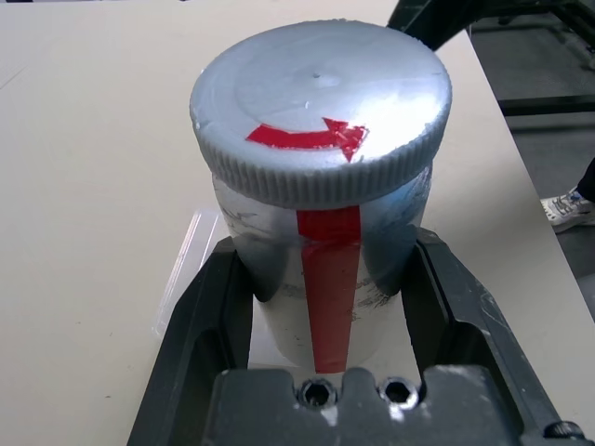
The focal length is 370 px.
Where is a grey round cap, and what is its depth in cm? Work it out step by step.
Position in the image: (317, 115)
Edges: (191, 114), (447, 114)
Size in pixels = 447 - 191 = 256 px
Physical size ≈ 4.9 cm
Depth = focal length × physical size / size in pixels = 370 × 4.9 / 256 = 7.1 cm
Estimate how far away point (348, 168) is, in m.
0.061
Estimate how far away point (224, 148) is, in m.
0.065
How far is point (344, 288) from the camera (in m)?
0.092
